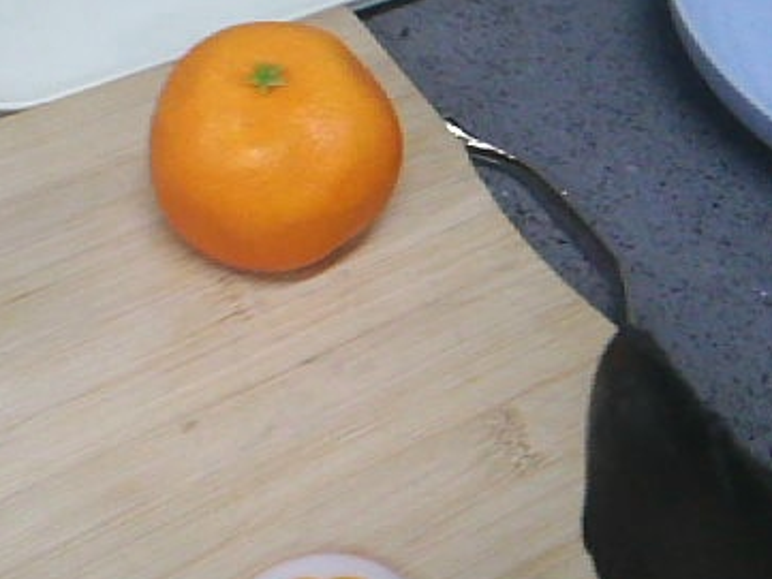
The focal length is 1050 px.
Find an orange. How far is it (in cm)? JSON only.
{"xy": [276, 131], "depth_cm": 28.3}
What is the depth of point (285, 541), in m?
0.264
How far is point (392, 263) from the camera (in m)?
0.318
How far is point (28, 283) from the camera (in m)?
0.312
